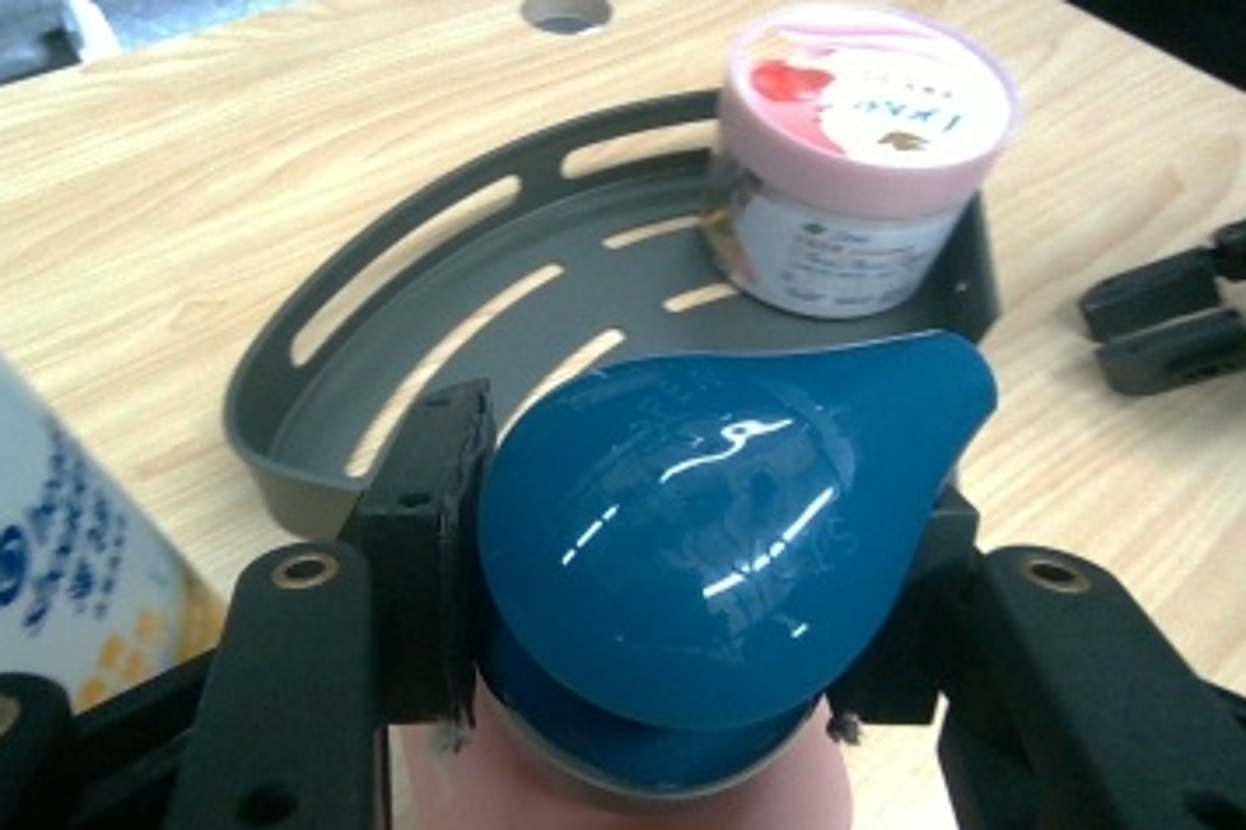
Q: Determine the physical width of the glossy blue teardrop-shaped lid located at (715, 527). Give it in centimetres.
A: I'd say 4.5 centimetres.
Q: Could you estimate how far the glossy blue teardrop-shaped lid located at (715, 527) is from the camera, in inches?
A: About 2.8 inches.
